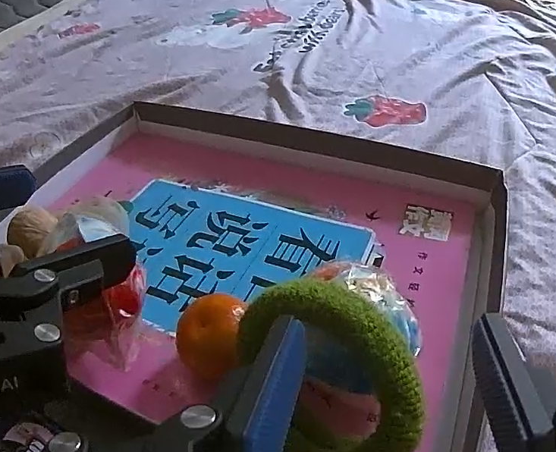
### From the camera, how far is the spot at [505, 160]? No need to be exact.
33 centimetres.

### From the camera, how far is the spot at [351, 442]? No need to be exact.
15 centimetres.

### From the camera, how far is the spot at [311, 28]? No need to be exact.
55 centimetres.

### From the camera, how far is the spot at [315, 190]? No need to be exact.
31 centimetres.

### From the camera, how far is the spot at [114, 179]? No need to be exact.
34 centimetres.

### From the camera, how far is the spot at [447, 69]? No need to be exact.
46 centimetres.

